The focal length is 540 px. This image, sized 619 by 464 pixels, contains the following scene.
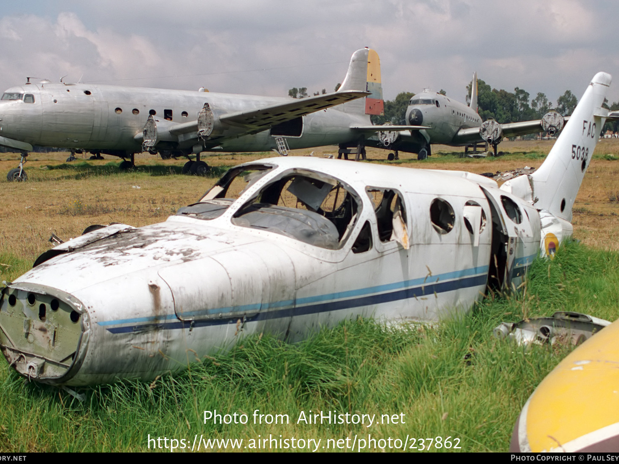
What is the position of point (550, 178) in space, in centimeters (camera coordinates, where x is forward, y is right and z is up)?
(928, 411, 91)

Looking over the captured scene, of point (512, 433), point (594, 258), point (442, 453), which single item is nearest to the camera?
point (512, 433)

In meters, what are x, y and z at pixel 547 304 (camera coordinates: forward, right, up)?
(6.80, 2.97, -0.90)

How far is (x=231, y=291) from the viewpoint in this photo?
3920mm

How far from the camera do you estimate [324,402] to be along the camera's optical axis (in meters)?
4.15

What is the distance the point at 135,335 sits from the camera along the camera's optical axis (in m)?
3.51

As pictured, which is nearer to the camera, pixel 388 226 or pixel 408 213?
pixel 408 213

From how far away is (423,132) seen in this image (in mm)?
34479

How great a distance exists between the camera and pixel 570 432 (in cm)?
252

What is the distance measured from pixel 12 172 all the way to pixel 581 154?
2071 centimetres

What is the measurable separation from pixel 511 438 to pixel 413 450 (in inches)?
31.0

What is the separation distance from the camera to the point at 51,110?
21.2m

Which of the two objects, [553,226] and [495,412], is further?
[553,226]

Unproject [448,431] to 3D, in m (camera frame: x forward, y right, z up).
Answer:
(3.47, 0.89, -1.27)

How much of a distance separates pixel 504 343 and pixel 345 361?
1.44 m

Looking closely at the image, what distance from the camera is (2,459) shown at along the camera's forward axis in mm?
3366

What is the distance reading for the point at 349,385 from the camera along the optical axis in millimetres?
4050

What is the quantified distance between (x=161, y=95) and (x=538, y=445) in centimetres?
2438

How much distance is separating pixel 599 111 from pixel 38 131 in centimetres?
1978

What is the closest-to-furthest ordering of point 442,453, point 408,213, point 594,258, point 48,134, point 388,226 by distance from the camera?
point 442,453
point 408,213
point 388,226
point 594,258
point 48,134

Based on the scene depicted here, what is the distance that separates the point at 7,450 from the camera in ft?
11.6

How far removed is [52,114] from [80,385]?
20.5 metres

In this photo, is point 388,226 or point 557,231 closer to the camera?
point 388,226
